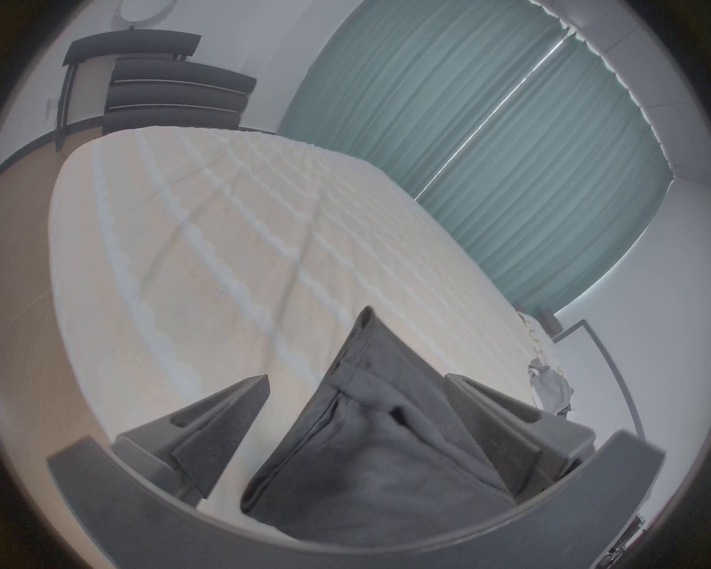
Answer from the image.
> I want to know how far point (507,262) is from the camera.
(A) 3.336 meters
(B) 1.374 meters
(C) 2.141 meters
B
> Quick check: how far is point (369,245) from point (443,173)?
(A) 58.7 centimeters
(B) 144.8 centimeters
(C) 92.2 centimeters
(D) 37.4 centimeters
B
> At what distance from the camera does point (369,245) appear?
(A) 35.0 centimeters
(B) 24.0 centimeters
A
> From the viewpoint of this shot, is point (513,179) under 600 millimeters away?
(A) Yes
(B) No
B
